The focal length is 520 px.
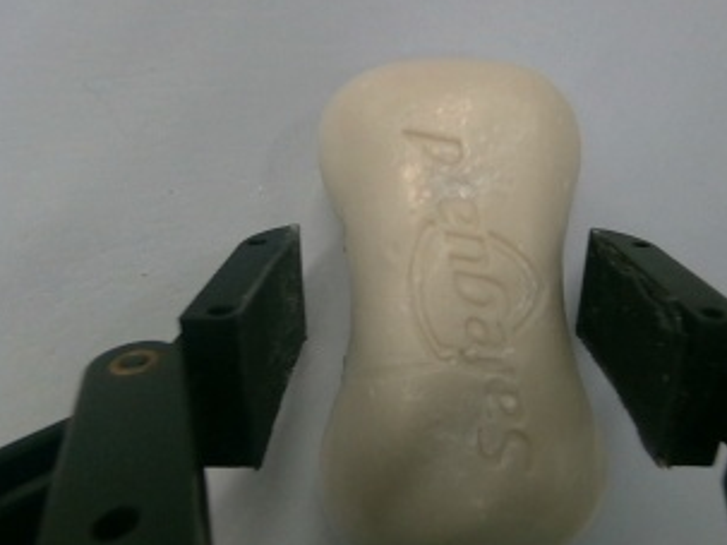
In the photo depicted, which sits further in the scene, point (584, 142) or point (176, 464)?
point (584, 142)

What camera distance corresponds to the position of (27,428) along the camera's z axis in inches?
4.59

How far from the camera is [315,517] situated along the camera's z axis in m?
0.111

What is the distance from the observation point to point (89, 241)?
12.3 centimetres

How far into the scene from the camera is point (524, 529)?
8.2 cm

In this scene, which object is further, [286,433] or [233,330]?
[286,433]

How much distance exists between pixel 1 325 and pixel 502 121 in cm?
11.4

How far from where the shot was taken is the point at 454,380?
0.085 m

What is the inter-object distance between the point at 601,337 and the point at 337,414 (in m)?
0.050

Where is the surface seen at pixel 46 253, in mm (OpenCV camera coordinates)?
(-70, -4, 123)

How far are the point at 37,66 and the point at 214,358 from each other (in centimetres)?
10.0

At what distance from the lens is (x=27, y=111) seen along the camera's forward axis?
0.421 ft

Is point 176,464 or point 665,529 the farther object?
point 665,529

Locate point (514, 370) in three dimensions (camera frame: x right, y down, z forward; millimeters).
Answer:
(25, 16, 84)

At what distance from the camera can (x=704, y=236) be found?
0.118 metres

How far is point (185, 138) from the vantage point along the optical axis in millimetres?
126

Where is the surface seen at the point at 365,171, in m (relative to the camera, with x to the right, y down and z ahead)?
(0.001, -0.018, 0.094)

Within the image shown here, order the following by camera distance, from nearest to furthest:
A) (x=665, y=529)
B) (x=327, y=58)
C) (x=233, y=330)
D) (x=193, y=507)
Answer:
(x=193, y=507) → (x=233, y=330) → (x=665, y=529) → (x=327, y=58)

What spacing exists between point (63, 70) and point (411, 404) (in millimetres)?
114

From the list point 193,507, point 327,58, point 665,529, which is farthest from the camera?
point 327,58

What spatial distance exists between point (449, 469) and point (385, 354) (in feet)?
0.070

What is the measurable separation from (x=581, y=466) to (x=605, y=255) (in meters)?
0.037

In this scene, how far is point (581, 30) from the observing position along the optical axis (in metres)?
0.127
